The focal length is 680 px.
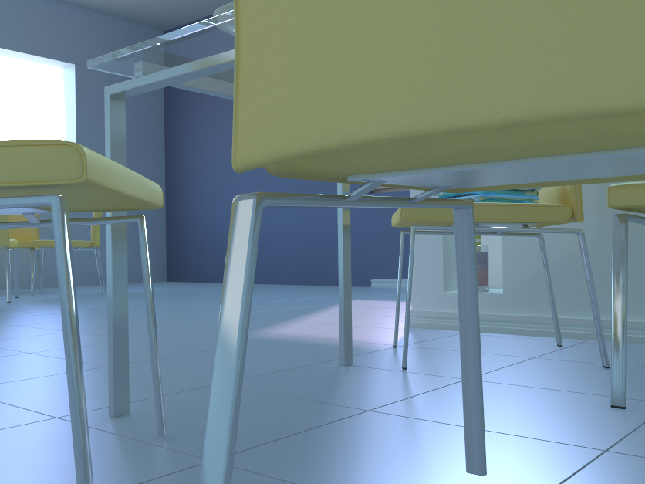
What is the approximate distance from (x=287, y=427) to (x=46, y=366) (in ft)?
2.87

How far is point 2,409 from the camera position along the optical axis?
3.95ft

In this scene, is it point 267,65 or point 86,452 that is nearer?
point 267,65

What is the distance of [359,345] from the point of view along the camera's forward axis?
1.98m

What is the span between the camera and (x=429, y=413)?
1.14 m

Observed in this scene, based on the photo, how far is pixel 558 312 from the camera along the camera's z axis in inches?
82.5

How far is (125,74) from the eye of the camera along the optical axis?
116cm

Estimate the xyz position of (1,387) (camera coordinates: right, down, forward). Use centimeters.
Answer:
(-66, 30, 140)

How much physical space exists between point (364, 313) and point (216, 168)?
369 centimetres

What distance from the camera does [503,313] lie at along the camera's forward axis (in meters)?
2.21

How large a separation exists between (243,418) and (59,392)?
455mm

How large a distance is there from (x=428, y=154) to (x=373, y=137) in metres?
0.05

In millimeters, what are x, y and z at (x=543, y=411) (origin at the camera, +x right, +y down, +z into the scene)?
(368, 283, 1141)

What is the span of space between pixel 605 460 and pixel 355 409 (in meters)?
0.43

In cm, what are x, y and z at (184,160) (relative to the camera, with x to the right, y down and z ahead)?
(-135, -79, 664)

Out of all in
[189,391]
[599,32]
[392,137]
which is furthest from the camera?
[189,391]

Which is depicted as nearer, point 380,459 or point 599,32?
point 599,32

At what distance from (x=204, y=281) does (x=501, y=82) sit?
622 centimetres

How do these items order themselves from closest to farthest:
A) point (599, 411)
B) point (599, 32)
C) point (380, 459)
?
1. point (599, 32)
2. point (380, 459)
3. point (599, 411)

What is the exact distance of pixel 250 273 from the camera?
18.7 inches

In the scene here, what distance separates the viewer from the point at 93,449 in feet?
3.11

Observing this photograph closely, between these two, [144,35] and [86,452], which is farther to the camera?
[144,35]

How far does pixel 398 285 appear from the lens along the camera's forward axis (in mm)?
1915
